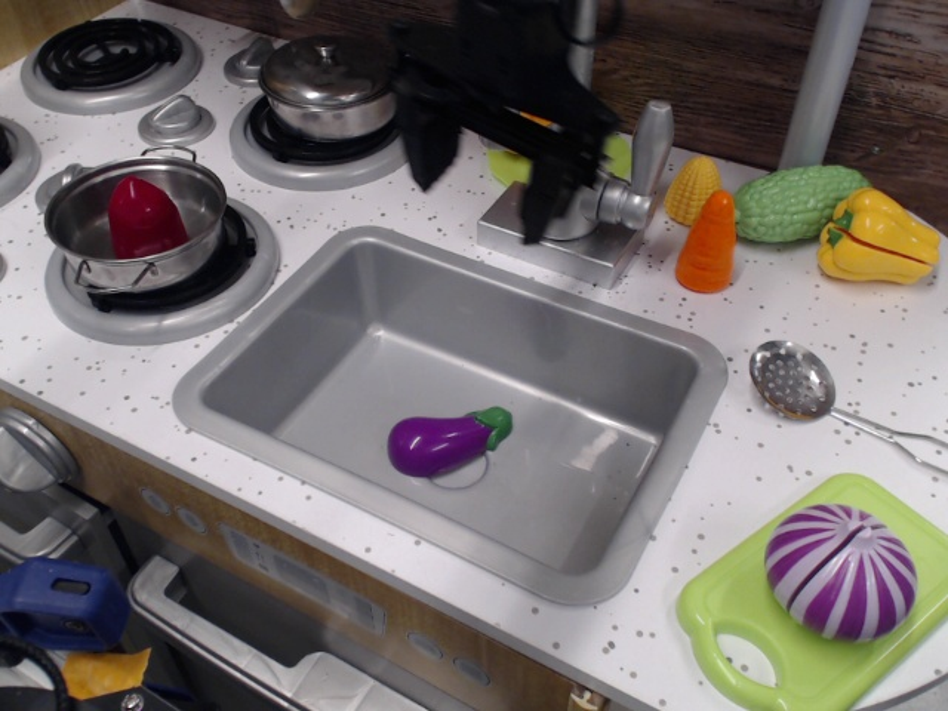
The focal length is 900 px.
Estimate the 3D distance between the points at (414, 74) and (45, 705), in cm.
25.7
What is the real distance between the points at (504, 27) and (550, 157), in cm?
5.1
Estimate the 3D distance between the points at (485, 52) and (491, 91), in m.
0.015
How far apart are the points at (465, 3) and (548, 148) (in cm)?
6.0
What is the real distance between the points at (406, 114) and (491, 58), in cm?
5.5
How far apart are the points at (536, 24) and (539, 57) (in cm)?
1.7
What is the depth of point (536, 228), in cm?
36.7
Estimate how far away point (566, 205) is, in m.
0.381
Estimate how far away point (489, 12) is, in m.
0.309
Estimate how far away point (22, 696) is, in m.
0.268
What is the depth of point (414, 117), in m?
0.364
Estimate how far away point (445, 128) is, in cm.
38.5
